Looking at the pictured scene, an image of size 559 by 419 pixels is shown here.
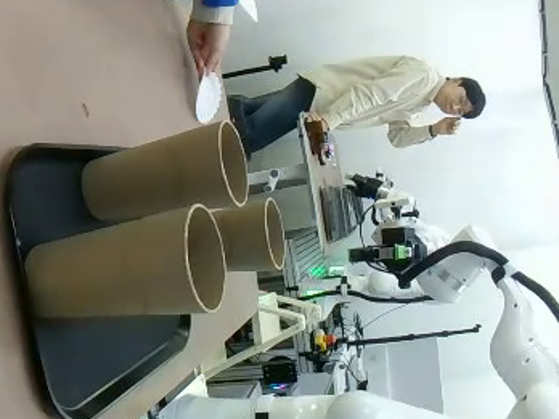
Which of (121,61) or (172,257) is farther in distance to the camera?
(121,61)

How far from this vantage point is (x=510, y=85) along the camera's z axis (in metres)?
2.978

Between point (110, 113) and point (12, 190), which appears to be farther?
point (110, 113)

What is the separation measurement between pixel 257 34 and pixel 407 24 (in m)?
0.778

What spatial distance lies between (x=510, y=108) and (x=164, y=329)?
2775mm

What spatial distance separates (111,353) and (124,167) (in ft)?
0.648

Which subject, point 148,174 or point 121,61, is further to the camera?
point 121,61

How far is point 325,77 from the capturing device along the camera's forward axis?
93.32 inches

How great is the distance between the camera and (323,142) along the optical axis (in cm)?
214.4

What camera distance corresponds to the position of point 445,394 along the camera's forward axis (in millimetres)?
2858

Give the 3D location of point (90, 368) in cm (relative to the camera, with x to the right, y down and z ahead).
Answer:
(-18.3, 15.4, 53.2)

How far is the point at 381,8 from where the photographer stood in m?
2.909

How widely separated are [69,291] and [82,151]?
6.86 inches

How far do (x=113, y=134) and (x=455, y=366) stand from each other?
2604 millimetres

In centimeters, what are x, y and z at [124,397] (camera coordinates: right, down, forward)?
(-16.5, 20.2, 59.0)

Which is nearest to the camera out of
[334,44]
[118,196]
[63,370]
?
[63,370]

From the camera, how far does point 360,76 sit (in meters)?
2.368

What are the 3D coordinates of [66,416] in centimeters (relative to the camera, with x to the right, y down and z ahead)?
(-17.9, 17.5, 45.0)

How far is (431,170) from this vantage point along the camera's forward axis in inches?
121.89

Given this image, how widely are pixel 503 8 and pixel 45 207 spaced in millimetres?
2972

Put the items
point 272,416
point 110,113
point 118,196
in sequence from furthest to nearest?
point 272,416
point 110,113
point 118,196

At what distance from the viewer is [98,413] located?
502 millimetres

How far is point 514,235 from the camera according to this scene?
3114 millimetres
